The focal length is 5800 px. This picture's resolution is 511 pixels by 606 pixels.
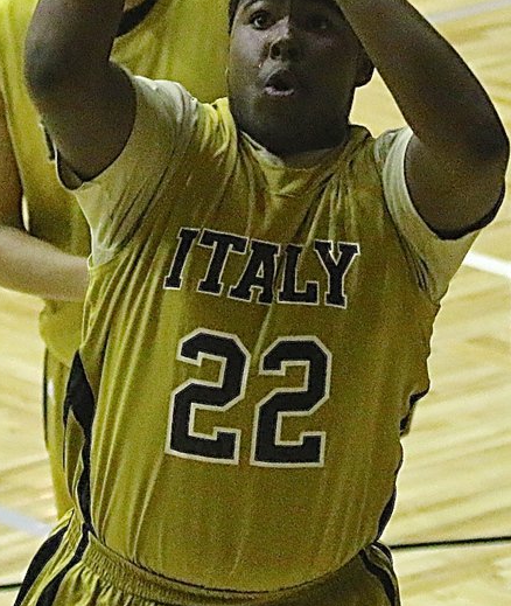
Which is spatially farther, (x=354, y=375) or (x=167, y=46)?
(x=167, y=46)

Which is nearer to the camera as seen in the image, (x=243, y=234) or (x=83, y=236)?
(x=243, y=234)

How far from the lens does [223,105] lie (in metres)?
7.26

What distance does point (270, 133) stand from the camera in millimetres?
6893

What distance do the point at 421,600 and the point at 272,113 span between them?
14.1ft

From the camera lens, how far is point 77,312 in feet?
28.2

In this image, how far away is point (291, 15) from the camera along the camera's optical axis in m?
6.79

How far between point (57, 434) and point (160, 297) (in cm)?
151

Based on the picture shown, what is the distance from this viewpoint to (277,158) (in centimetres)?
696

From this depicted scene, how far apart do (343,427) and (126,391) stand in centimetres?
26

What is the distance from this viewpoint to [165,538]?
696cm

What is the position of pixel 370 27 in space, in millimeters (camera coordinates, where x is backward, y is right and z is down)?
(-6420, 127, -305)

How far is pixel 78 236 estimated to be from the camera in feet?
28.3

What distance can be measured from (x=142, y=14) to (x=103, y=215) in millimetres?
1613

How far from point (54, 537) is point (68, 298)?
33.4 inches

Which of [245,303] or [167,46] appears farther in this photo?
[167,46]

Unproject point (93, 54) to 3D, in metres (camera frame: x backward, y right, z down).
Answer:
(-6.50, -0.18, -0.28)

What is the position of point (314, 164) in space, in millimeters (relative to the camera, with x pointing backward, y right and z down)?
(-6959, 71, -167)

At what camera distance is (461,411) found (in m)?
13.0

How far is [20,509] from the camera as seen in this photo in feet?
39.8

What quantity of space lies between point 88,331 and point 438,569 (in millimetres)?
4297
